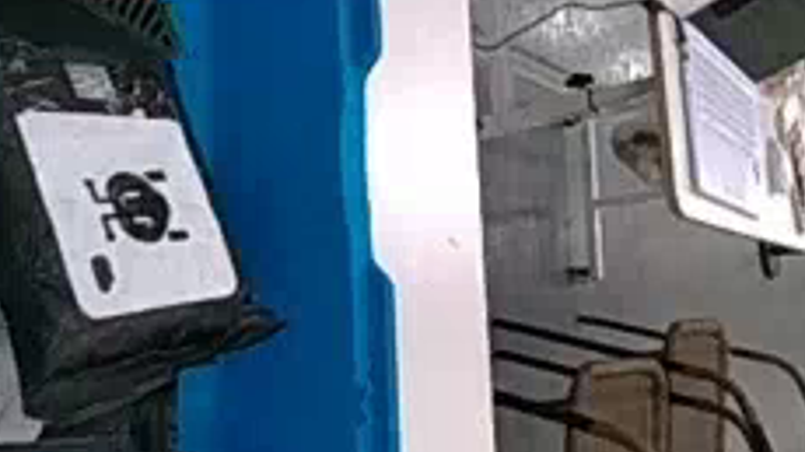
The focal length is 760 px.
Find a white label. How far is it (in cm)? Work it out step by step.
Pixel: (120, 183)
Opposite edges: (99, 117), (162, 307)
Apparent span = √((162 − 99)² + (307 − 117)²) = 200 px
Physical span ≈ 6.5 cm
Depth = focal length × physical span / apparent span = 760 × 6.5 / 200 = 24.7 cm
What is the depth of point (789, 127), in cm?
153.3
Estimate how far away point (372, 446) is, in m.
0.281
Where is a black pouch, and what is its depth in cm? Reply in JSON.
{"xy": [124, 299], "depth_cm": 21.9}
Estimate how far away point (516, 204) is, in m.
2.045
